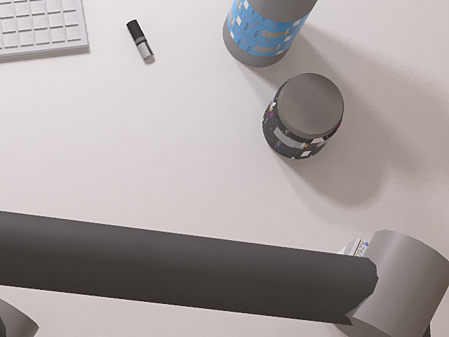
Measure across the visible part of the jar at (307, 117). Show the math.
True span ≈ 8.2 cm
Opposite edges: (274, 97), (333, 134)
Span in pixels = √((333 − 274)² + (134 − 97)²) = 70 px
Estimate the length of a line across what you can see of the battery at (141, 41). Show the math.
True span ≈ 5.2 cm
Opposite edges: (130, 21), (149, 57)
Span in pixels = √((149 − 130)² + (57 − 21)²) = 41 px
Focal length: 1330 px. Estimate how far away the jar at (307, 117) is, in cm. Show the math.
Distance = focal length × true span ÷ span in pixels = 1330 × 8.2 ÷ 70 = 155.8 cm
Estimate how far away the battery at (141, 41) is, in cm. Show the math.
Distance = focal length × true span ÷ span in pixels = 1330 × 5.2 ÷ 41 = 168.7 cm
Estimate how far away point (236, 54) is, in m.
1.644
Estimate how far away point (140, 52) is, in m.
1.630
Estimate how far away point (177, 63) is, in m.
1.643
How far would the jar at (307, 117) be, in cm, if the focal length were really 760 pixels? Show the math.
Distance = focal length × true span ÷ span in pixels = 760 × 8.2 ÷ 70 = 89.0 cm
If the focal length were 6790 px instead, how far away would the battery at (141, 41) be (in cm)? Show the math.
Distance = focal length × true span ÷ span in pixels = 6790 × 5.2 ÷ 41 = 861.2 cm
